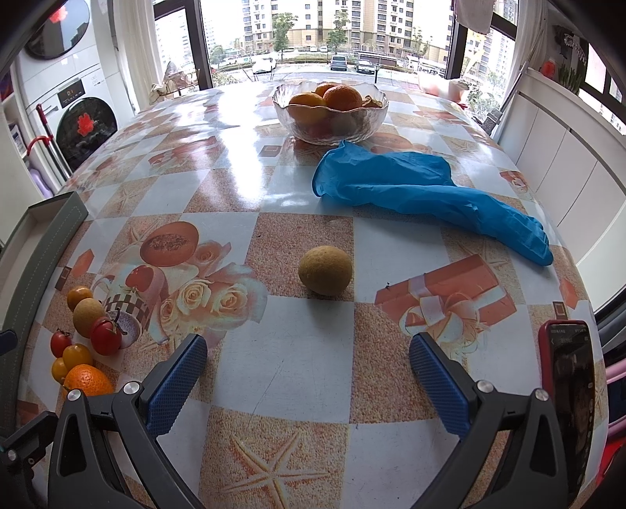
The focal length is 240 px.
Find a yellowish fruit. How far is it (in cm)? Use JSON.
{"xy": [324, 271], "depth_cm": 11.6}
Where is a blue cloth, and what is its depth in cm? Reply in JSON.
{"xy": [355, 170], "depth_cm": 16.3}
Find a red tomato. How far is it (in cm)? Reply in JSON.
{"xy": [105, 334], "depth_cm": 9.8}
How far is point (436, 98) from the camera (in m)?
0.36
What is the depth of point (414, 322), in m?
0.12
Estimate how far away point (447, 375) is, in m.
0.07
